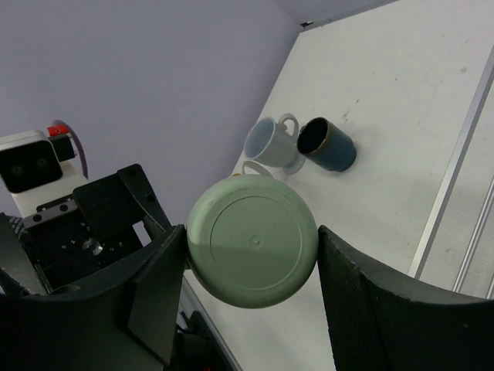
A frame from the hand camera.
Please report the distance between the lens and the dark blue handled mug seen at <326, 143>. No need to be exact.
44 cm
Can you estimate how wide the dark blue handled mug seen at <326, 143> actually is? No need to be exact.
6 cm
